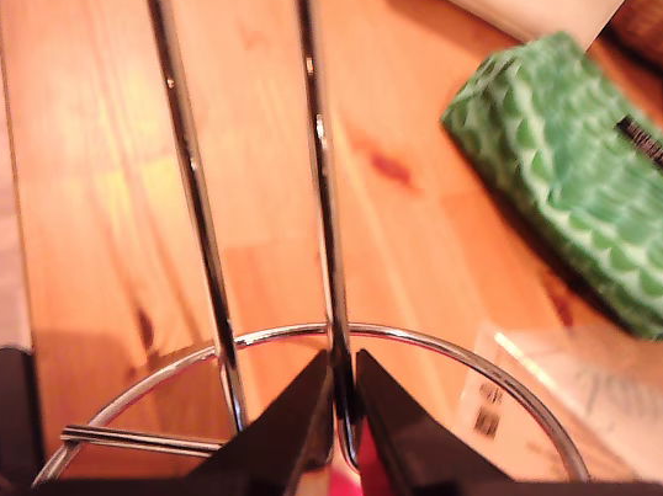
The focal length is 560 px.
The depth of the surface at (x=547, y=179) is 32.4 centimeters.
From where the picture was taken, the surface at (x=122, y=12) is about 33.2 centimeters away.
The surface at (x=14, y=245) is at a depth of 25.0 centimeters.
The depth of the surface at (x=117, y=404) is 22.9 centimeters.
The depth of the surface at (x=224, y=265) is 27.7 centimeters.
